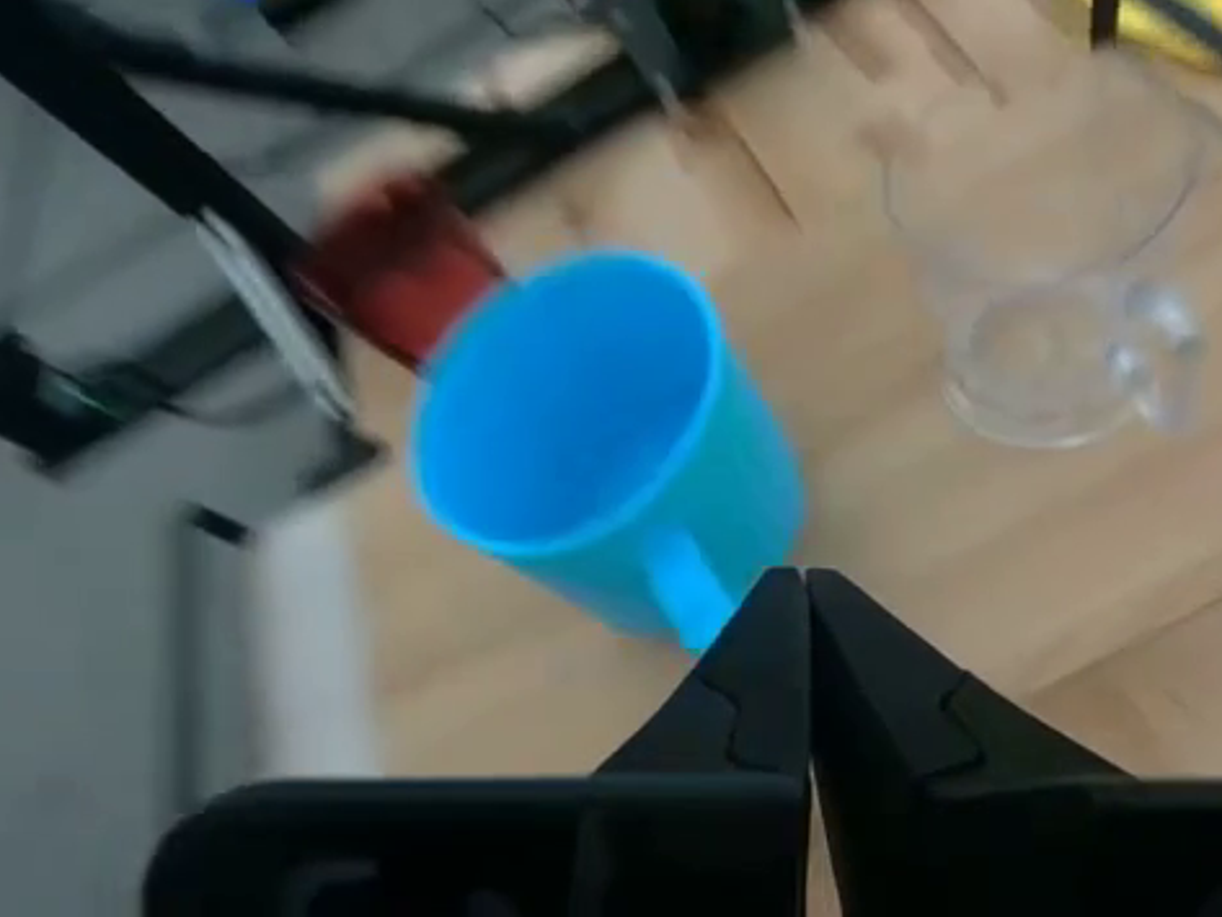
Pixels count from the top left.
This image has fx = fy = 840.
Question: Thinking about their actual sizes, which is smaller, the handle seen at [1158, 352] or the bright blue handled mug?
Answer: the handle

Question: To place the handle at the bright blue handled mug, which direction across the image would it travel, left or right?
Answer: left

